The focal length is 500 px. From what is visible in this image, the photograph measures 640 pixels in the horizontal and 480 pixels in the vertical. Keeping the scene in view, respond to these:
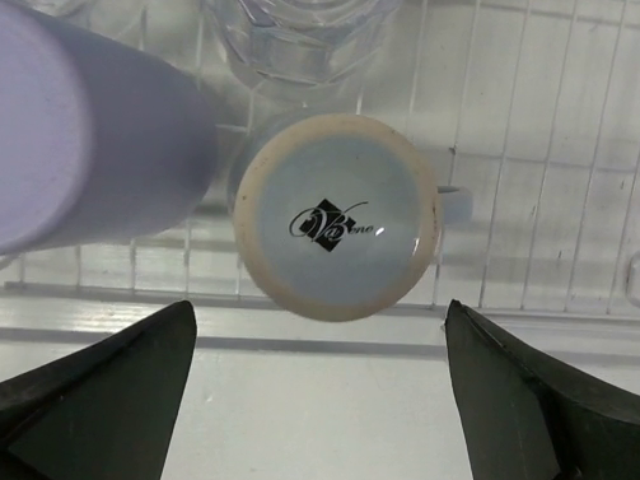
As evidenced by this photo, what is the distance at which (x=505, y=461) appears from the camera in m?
0.094

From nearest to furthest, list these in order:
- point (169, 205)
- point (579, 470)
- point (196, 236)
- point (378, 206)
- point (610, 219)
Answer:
point (579, 470) → point (378, 206) → point (169, 205) → point (196, 236) → point (610, 219)

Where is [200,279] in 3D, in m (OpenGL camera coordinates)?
(-0.071, -0.023, -0.299)

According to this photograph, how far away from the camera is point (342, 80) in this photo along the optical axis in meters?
0.286

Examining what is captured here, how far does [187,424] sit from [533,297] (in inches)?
9.31

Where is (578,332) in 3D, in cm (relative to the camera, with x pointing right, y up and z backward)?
(17.4, -6.3, -32.8)

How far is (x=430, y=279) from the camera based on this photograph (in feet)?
1.025

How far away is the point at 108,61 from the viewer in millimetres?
135

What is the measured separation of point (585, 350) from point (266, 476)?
0.231 m

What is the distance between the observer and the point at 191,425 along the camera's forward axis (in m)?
0.313

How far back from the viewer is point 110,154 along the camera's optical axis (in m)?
0.126

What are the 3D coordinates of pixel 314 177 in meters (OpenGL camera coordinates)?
(-0.002, 0.019, -0.158)

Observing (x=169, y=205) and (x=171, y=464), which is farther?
(x=171, y=464)

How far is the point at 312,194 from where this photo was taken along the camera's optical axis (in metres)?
0.160

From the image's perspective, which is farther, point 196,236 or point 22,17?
point 196,236

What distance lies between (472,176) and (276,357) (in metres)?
0.164

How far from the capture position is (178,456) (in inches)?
12.44

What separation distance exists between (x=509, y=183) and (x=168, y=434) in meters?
0.251

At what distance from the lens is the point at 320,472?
1.074ft

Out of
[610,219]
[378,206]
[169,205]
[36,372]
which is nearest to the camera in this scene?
[36,372]

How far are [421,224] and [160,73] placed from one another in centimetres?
11.1

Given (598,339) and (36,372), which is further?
(598,339)

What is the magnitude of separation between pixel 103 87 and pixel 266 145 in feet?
0.150
